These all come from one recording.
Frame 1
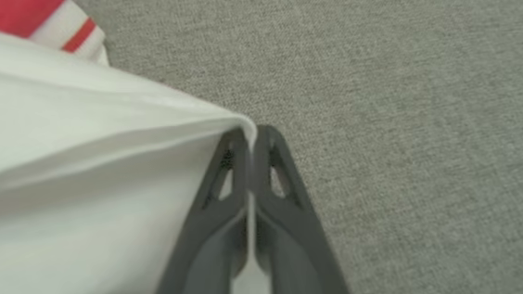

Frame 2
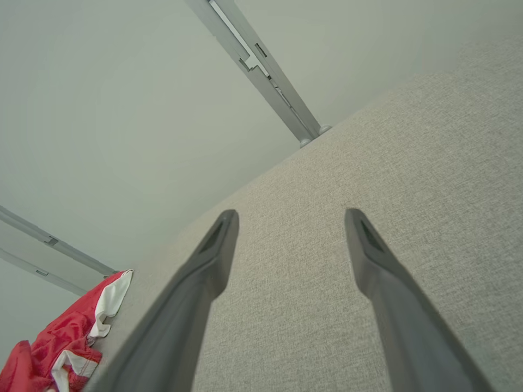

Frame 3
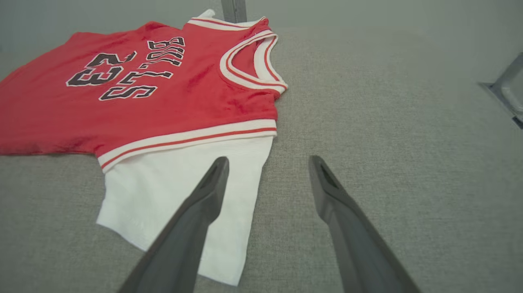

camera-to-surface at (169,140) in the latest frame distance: 18.4 cm
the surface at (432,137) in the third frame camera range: 18.8 cm
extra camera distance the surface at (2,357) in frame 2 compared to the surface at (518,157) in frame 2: 60.2 cm
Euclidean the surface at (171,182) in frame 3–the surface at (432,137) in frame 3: 24.2 cm
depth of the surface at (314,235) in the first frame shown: 7.4 cm
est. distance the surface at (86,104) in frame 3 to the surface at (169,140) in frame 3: 13.5 cm
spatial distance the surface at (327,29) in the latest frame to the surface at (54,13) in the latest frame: 89.8 cm
